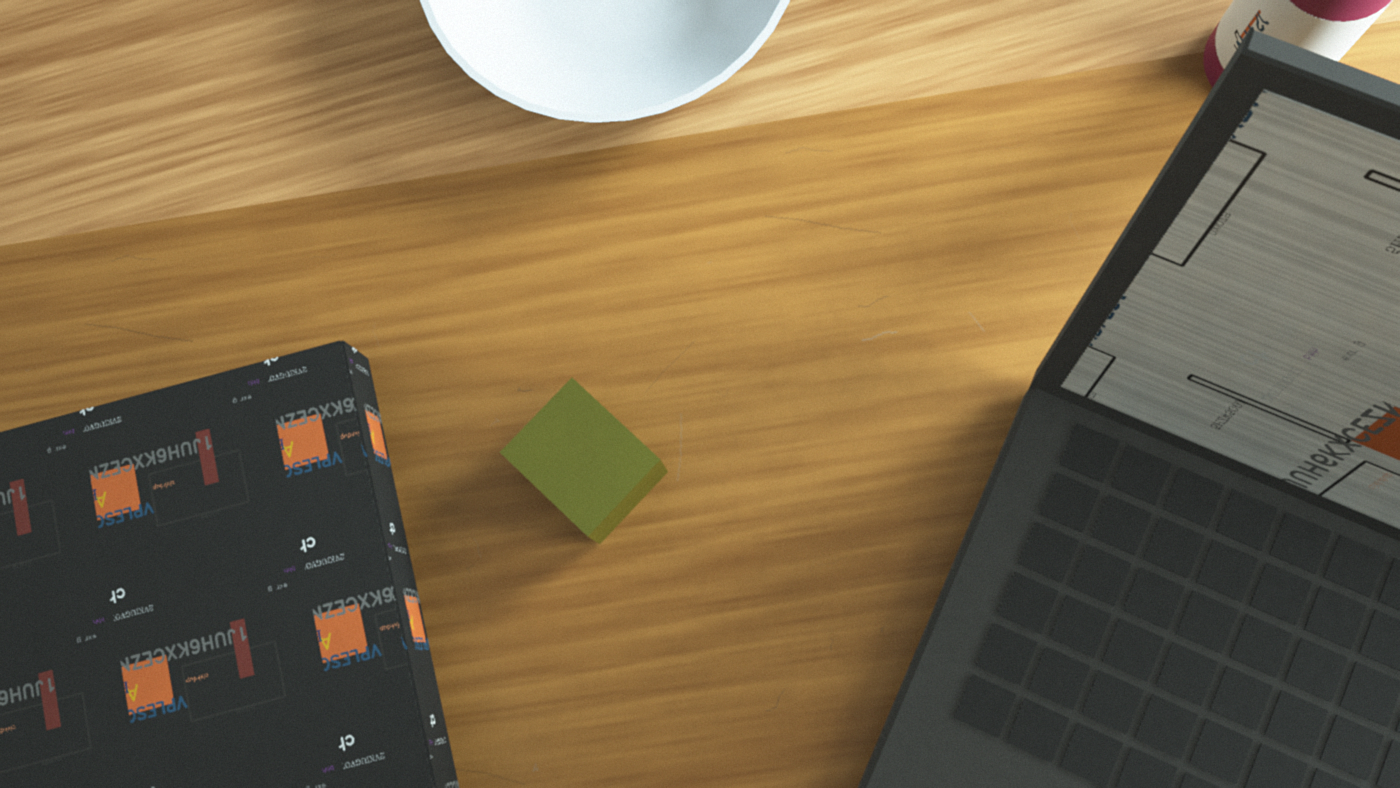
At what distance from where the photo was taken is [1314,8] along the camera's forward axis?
0.426 metres

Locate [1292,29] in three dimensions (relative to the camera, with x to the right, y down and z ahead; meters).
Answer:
(0.196, -0.121, 0.441)

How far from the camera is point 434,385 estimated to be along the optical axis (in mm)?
500

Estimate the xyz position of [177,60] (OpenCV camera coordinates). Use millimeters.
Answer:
(-209, -134, 534)

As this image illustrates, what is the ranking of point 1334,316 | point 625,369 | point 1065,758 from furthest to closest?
point 625,369 > point 1065,758 > point 1334,316

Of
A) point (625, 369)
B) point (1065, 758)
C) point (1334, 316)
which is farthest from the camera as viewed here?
point (625, 369)

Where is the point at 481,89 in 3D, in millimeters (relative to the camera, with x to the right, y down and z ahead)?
(-86, -119, 523)

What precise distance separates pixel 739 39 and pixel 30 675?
33.8 centimetres

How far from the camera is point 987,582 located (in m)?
0.461

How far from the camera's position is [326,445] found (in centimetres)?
46.7

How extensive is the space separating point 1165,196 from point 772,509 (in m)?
0.185

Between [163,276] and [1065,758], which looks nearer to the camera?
[1065,758]

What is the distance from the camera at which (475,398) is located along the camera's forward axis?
1.634ft

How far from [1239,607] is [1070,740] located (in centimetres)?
7.4

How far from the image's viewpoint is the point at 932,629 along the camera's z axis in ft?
1.506

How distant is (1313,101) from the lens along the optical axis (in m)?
0.309

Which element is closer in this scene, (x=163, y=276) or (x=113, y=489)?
(x=113, y=489)

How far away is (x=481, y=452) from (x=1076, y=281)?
9.00 inches

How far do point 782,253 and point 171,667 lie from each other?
0.261 m

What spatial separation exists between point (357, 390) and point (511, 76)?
131 millimetres

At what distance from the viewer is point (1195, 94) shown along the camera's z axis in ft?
1.651

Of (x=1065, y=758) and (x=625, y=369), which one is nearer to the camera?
(x=1065, y=758)

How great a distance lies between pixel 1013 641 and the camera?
1.494 feet
